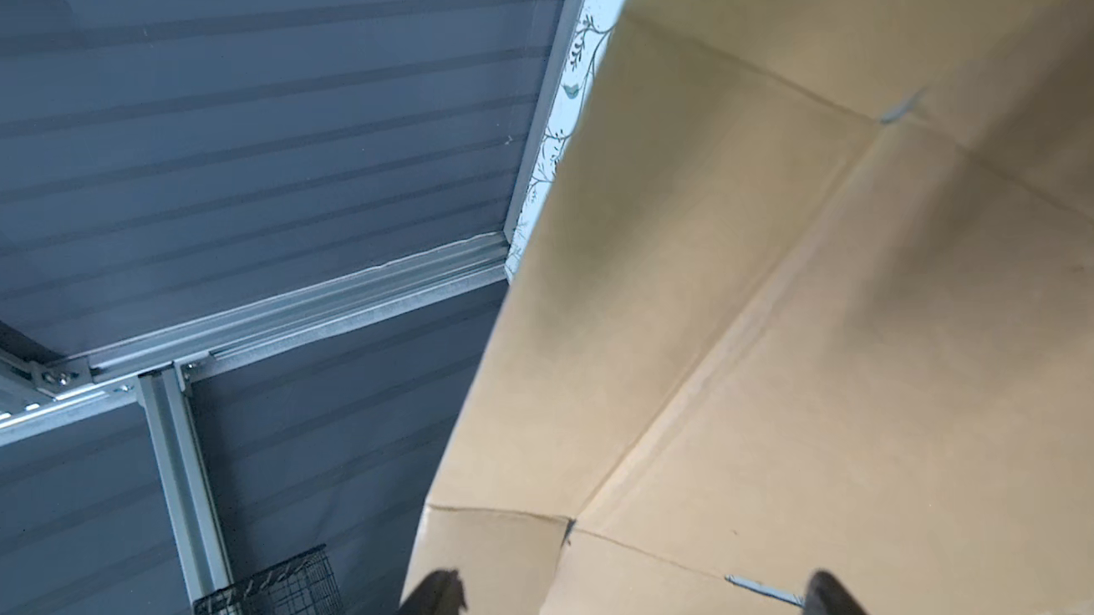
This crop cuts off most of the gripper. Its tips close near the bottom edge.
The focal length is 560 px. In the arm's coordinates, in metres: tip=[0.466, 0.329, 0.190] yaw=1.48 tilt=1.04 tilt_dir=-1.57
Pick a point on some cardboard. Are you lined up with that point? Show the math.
Cardboard: pixel (840, 353)
Spot straight below the gripper: (936, 407)
Offset right in the image ≈ -0.014 m
Offset up in the image ≈ 0.013 m
Image right, in the arm's axes = (cos(yaw), sin(yaw)) = (cos(1.48), sin(1.48)) = (0.091, 0.996)
Image up, in the arm's axes = (-sin(yaw), cos(yaw)) = (-0.996, 0.091)
Move = offset right * image right + offset up * image up = -0.014 * (0.091, 0.996) + 0.013 * (-0.996, 0.091) = (-0.014, -0.013) m
Goal = tip + move = (0.466, 0.329) + (-0.014, -0.013) = (0.452, 0.316) m
Distance to move = sqrt((-0.014)^2 + (-0.013)^2) = 0.019 m
Lined up (within 0.02 m)? 0.019 < 0.02, so yes
